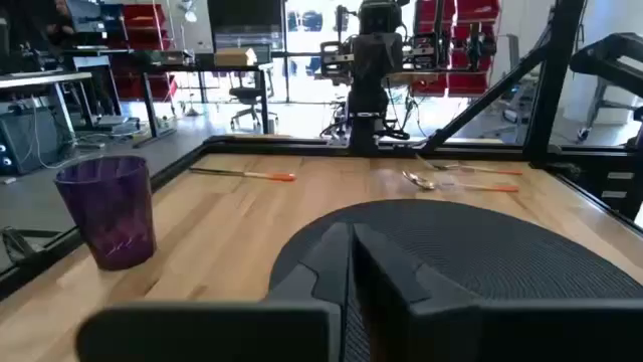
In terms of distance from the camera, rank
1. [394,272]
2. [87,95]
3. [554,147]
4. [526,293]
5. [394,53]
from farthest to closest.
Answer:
[87,95] > [554,147] > [394,53] > [526,293] > [394,272]

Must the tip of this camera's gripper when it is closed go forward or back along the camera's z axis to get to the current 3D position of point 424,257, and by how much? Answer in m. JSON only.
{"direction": "forward", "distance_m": 0.262}

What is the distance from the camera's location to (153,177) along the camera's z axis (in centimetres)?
58.6

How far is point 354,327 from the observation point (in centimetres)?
28.6

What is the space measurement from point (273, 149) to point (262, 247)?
14.63 inches

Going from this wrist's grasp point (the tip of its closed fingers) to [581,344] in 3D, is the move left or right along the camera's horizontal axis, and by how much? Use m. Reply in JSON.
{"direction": "right", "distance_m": 0.018}

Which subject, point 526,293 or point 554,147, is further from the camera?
point 554,147

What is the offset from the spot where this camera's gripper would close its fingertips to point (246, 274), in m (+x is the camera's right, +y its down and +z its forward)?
(-0.095, 0.079, 0.246)

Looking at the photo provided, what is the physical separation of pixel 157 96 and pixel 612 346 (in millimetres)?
4368

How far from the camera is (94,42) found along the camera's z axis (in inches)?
136.54

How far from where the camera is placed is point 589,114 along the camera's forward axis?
9.870 feet

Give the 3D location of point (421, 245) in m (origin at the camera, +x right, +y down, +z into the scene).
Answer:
(0.118, 0.075, 0.395)

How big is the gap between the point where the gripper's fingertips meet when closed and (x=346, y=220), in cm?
34.2

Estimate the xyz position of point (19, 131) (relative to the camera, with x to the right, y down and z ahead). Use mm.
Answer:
(-2850, -495, 3012)

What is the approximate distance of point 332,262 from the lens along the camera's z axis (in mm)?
74

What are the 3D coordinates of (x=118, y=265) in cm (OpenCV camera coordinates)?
(-23.5, 9.3, 36.7)

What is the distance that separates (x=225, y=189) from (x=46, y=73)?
3.631m

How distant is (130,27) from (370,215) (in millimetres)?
4148

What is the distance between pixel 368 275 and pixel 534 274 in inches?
13.46

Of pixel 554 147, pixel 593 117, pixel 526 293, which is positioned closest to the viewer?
pixel 526 293

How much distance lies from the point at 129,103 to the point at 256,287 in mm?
4366

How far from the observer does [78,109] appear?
3.570 m

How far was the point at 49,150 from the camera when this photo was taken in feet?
10.750

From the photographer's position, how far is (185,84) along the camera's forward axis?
3.743 meters

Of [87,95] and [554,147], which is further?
[87,95]

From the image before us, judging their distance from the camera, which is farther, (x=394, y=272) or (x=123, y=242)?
(x=123, y=242)

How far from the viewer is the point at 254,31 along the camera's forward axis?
3156 mm
